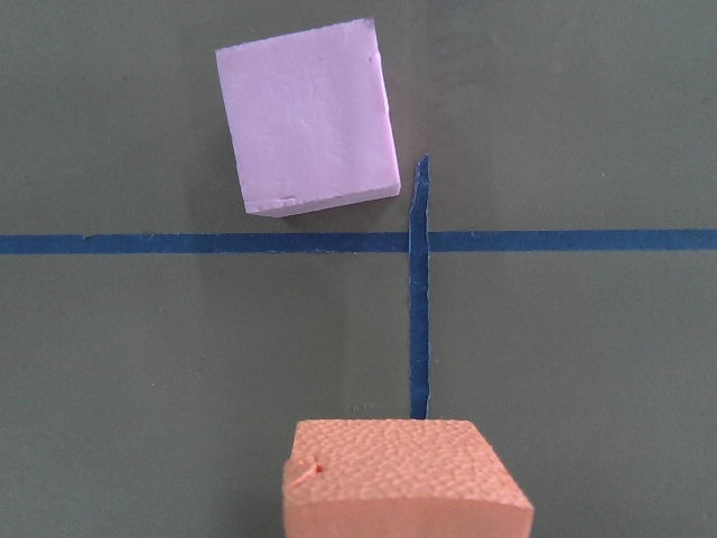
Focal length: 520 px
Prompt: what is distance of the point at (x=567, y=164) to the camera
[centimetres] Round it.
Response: 24

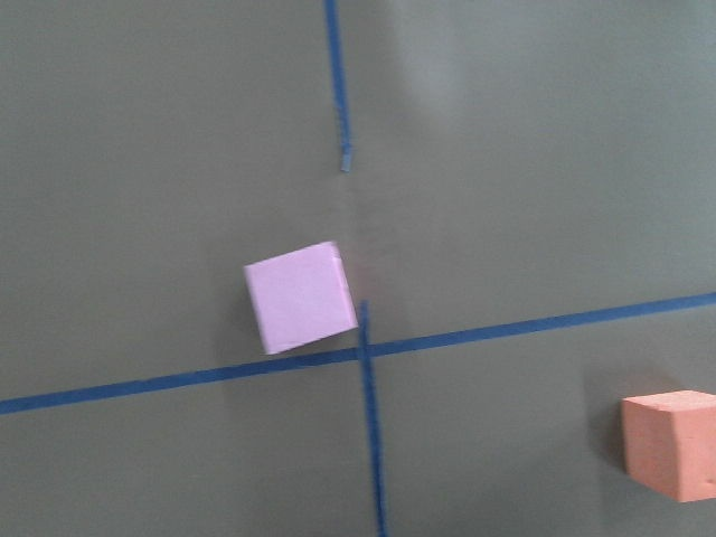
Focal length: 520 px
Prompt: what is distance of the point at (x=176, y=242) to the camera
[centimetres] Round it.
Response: 40

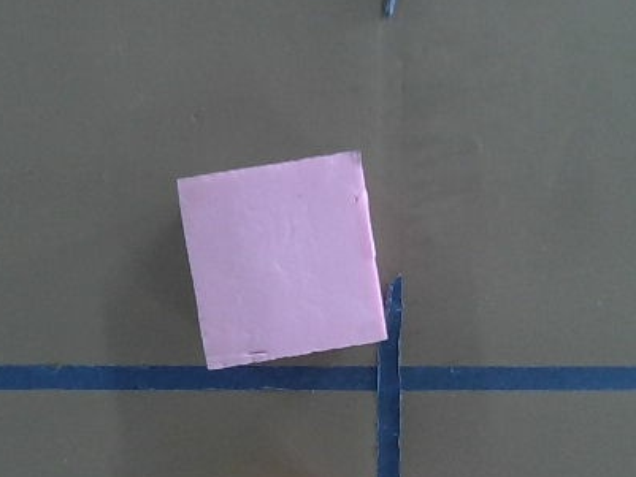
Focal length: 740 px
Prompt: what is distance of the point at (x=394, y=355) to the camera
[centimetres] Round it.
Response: 30

